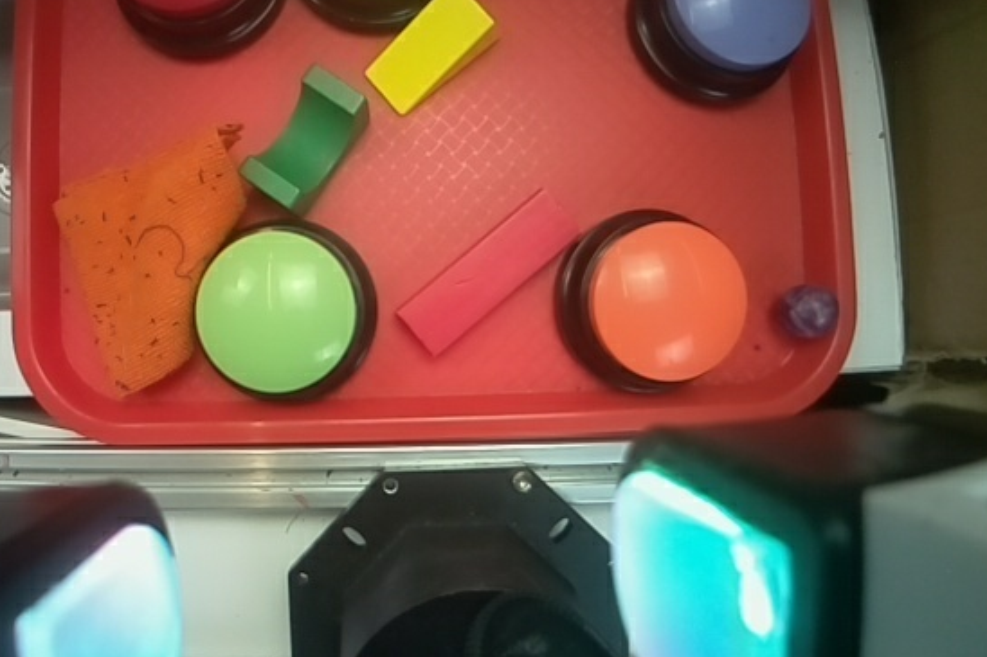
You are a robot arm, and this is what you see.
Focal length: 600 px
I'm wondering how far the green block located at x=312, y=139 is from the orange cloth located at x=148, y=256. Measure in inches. 3.6
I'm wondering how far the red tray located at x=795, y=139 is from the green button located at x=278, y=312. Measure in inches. 10.9
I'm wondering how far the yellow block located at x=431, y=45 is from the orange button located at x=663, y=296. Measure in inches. 6.2
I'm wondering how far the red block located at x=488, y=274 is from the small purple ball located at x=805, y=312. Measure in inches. 6.0
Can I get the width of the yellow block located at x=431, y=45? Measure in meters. 0.032
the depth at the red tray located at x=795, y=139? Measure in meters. 0.297
